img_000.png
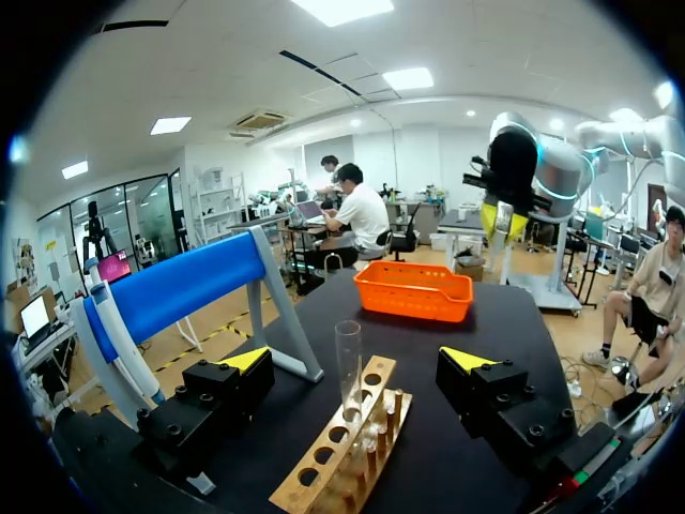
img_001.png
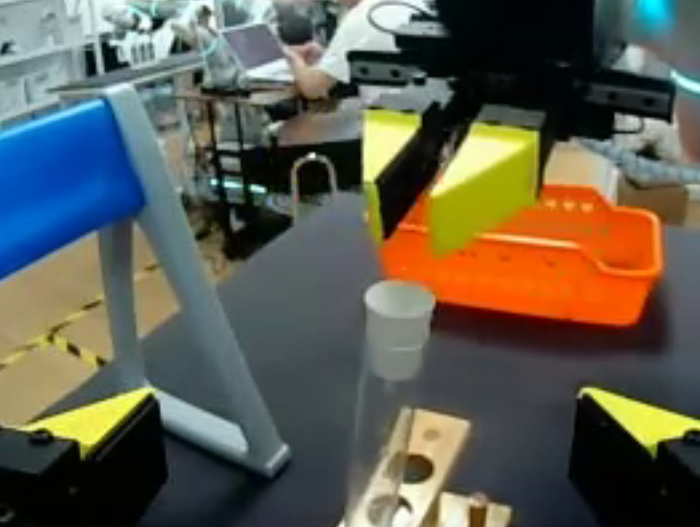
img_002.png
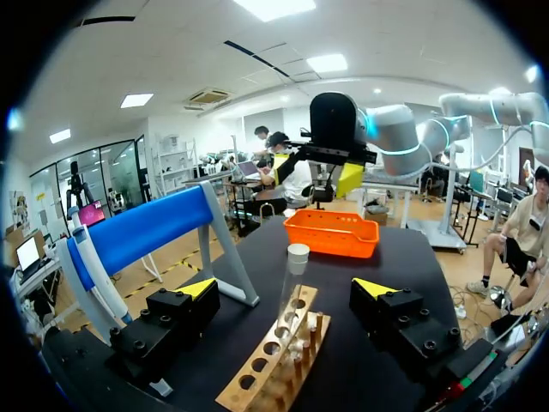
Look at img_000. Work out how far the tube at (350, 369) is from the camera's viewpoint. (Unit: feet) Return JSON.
{"value_ft": 0.6}

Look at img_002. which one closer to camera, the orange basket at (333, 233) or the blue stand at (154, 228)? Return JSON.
{"value": "blue stand"}

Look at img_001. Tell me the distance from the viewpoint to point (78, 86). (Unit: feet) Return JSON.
{"value_ft": 9.7}

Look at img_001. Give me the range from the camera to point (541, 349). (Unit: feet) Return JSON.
{"value_ft": 1.6}

